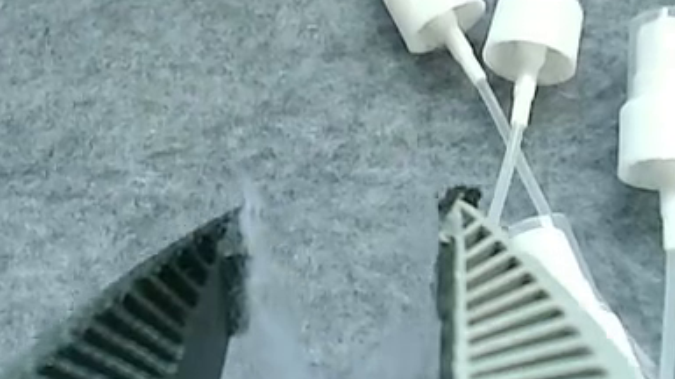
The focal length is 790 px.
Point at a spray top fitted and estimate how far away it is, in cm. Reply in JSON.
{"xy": [533, 42], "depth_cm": 19.5}
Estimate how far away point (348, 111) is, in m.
0.22
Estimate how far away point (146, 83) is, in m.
0.24
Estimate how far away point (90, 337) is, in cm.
10.2
